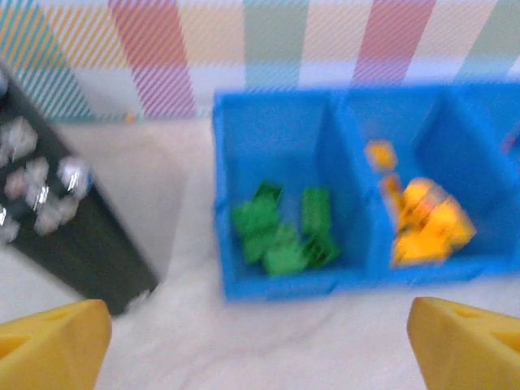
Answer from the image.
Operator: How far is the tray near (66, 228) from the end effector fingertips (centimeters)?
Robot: ~16.6 cm
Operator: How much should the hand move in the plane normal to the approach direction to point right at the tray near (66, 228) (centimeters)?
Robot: left by 12.3 cm / down by 3.6 cm
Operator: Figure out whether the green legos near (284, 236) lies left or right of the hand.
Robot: right
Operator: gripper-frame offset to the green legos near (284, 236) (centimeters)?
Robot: right by 3.4 cm / down by 13.6 cm / forward by 25.1 cm
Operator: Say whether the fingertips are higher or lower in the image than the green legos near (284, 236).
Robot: lower
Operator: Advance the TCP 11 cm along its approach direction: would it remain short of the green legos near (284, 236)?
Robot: yep
